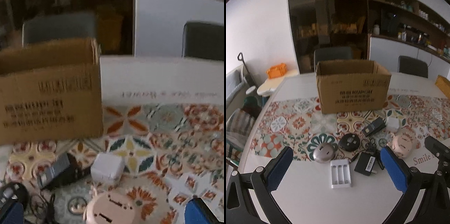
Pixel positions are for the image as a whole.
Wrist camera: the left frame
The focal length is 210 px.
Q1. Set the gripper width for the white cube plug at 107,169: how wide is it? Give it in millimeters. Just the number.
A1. 48

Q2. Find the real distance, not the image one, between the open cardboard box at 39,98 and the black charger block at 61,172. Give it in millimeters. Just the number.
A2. 125

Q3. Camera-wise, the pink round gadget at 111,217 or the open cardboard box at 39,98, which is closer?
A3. pink round gadget

